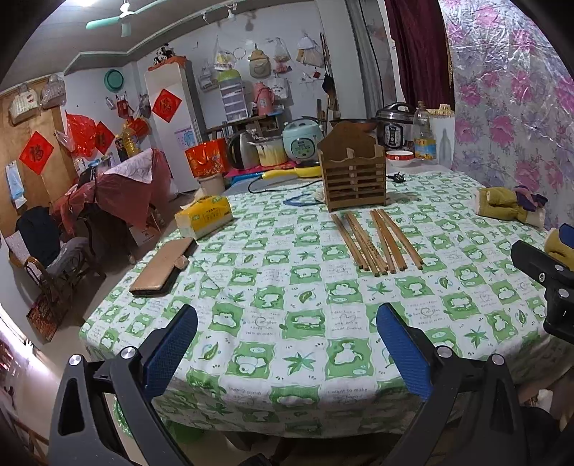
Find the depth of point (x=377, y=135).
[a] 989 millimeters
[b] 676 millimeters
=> [a] 989 millimeters
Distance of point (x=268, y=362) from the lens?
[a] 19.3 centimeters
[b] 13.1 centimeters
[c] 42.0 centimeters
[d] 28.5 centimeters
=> [a] 19.3 centimeters
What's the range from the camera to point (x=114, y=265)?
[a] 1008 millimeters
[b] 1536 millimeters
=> [b] 1536 millimeters
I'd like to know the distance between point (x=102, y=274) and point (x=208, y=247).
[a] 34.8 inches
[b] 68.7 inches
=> [b] 68.7 inches
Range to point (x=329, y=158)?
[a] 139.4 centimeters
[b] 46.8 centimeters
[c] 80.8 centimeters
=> [b] 46.8 centimeters
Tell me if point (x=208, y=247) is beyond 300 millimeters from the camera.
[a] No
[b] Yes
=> [b] Yes
